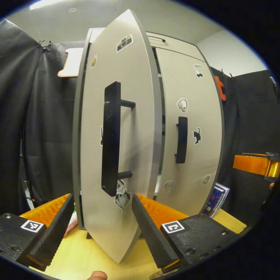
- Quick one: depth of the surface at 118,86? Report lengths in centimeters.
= 13.8
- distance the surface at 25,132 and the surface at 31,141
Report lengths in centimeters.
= 6.9
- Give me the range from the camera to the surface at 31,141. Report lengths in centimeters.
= 47.3
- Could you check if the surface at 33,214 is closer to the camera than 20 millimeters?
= no
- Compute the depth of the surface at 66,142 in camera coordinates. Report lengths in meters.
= 0.581
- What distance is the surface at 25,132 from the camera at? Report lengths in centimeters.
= 45.0
